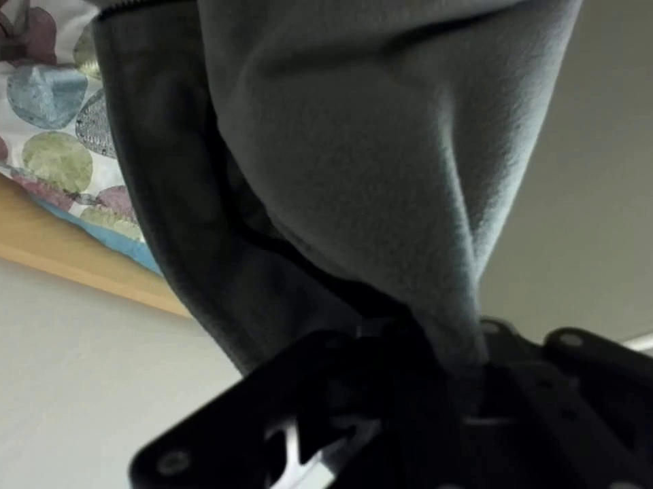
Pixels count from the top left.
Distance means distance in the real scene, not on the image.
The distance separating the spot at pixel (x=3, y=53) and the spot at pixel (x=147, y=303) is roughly 22 in.
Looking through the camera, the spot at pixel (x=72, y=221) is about 40 in away.
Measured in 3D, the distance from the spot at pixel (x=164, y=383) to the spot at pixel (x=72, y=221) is 16 in.
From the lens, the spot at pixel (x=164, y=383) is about 46 in away.
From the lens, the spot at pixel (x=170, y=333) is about 47 in away.
